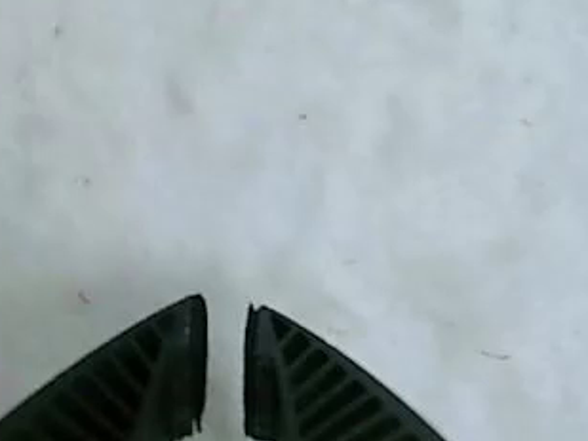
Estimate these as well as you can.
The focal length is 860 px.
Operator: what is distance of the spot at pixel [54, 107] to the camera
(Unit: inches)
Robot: Roughly 6.3 inches
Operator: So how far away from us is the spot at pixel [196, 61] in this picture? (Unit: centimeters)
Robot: Roughly 16.1 centimeters
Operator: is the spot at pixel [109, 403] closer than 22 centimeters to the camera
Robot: Yes
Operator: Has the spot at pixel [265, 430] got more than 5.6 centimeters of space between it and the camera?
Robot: Yes
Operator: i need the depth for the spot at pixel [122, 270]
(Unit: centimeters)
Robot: Roughly 15.5 centimeters
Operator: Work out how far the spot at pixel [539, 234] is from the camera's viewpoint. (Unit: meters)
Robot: Roughly 0.159 meters
